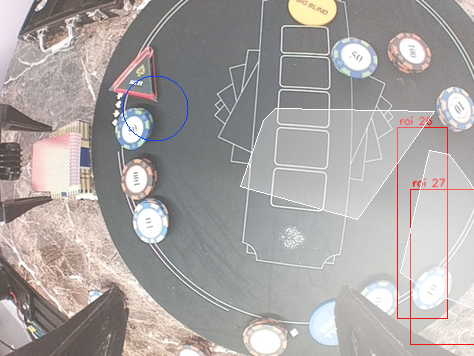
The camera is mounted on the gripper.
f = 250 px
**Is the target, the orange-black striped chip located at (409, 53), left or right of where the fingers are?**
Right

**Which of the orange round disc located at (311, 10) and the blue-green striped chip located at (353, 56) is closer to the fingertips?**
The blue-green striped chip

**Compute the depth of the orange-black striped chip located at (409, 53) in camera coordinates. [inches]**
About 6.7 inches

